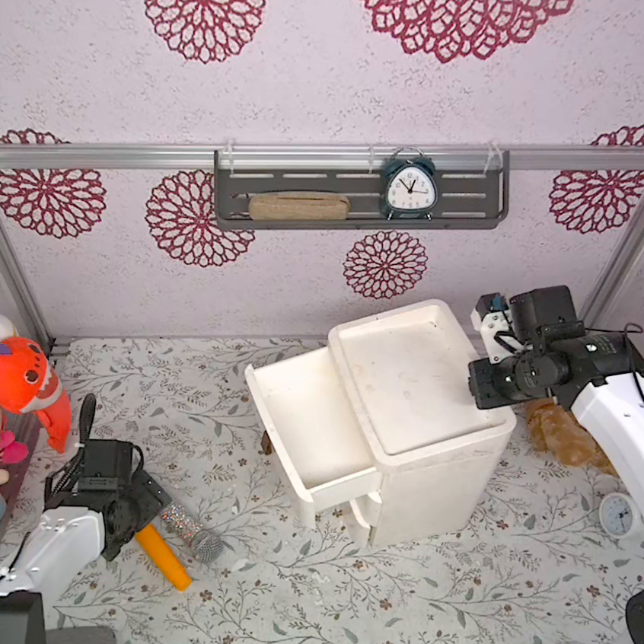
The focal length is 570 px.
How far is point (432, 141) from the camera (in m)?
0.945
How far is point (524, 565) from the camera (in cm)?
91.8
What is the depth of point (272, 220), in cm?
92.3
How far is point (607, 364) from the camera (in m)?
0.550
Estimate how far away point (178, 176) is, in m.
0.997
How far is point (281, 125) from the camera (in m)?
0.926
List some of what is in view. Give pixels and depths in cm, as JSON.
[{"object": "green alarm clock", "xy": [410, 186], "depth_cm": 91.5}, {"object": "red orange plush fish", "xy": [19, 377], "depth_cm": 91.1}]
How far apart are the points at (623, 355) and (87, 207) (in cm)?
89.8
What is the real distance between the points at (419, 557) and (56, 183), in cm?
89.4
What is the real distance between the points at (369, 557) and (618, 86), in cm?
84.1
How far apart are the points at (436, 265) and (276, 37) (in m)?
0.525
